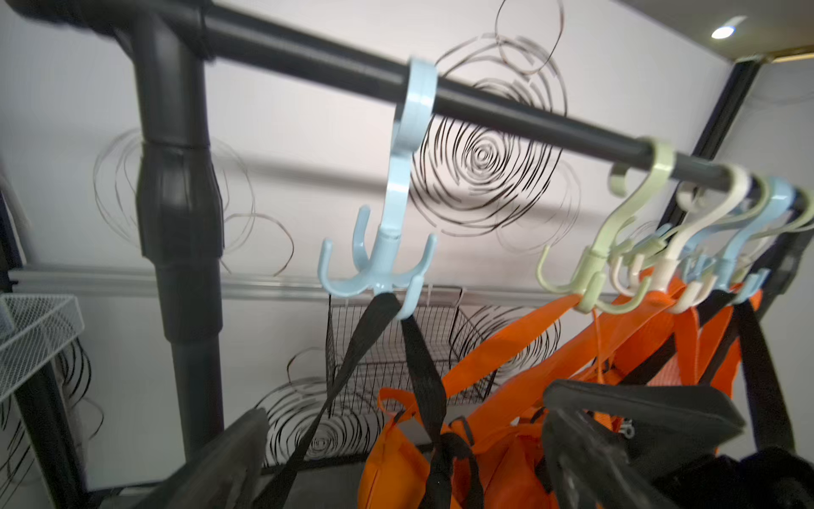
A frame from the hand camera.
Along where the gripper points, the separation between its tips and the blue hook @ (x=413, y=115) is 0.091 m.
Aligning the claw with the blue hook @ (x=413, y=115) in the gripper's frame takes 0.005 m to the right and 0.083 m up.
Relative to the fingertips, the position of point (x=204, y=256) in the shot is higher.
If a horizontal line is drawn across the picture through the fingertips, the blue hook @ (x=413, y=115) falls above it.
